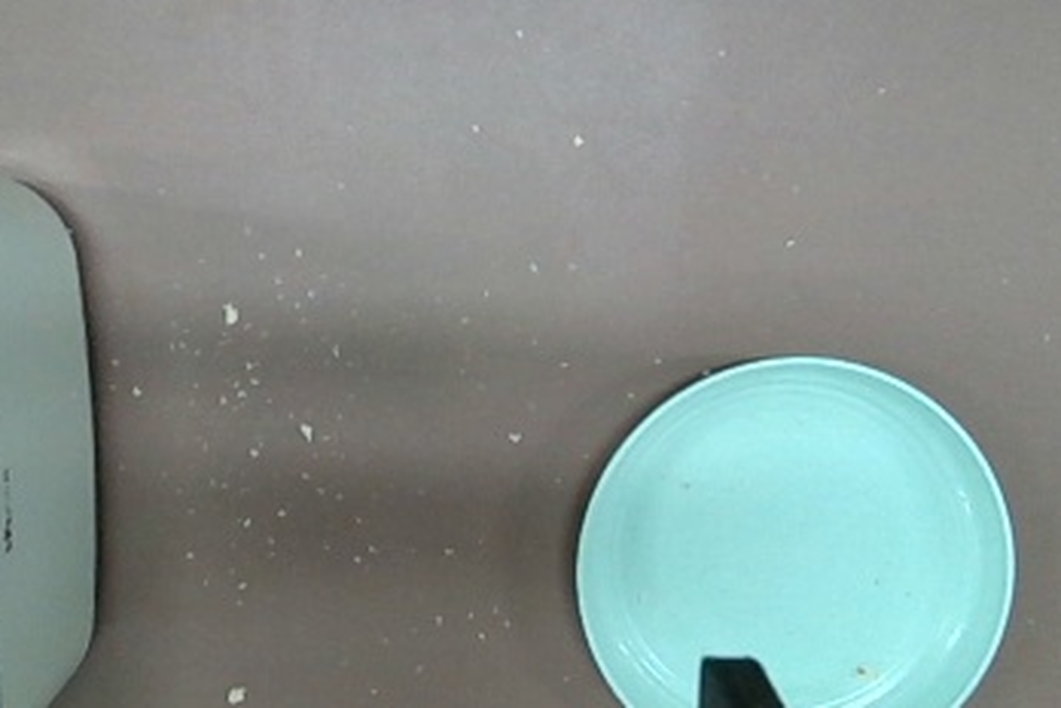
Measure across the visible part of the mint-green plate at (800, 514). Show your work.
Physical size ≈ 19.7 cm
Edges: (584, 534), (1010, 590)
Size in pixels = √((1010 - 584)² + (590 - 534)²) = 430 px
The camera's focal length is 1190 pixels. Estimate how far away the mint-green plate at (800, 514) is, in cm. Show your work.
Depth = focal length × physical size / size in pixels = 1190 × 19.7 / 430 = 54.5 cm
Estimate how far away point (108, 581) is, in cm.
56.8
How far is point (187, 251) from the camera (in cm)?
55.7
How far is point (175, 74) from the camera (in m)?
0.552
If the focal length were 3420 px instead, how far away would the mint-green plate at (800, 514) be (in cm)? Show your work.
Depth = focal length × physical size / size in pixels = 3420 × 19.7 / 430 = 156.7 cm
